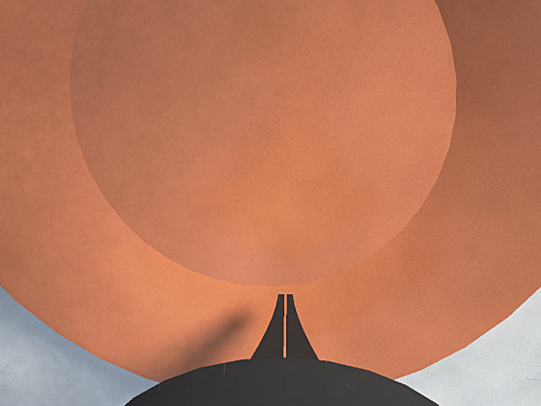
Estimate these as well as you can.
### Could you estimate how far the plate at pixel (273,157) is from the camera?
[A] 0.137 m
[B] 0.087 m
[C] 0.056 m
A

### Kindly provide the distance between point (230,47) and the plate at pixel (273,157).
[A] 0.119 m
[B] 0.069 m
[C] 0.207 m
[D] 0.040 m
D

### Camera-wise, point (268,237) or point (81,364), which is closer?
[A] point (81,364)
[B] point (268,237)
B

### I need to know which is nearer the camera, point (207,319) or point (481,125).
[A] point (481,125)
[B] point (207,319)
A

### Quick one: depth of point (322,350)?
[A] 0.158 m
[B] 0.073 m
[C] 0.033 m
A

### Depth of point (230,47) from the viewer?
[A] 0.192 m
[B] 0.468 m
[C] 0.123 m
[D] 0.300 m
C

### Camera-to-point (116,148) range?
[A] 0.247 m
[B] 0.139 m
B

